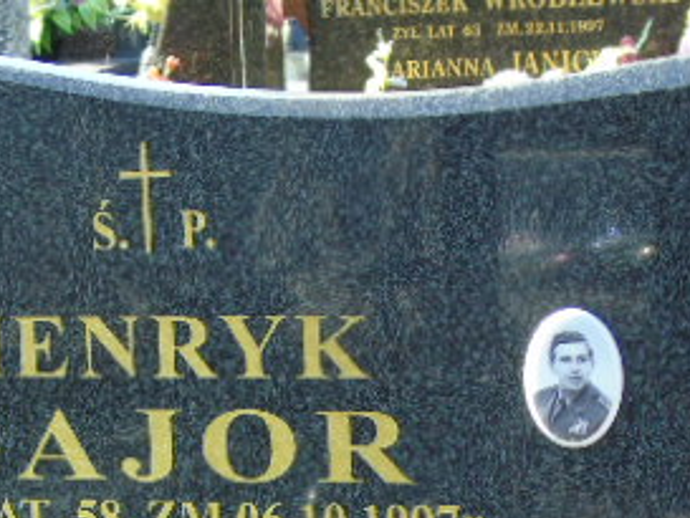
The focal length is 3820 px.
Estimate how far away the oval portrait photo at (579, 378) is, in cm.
321.9
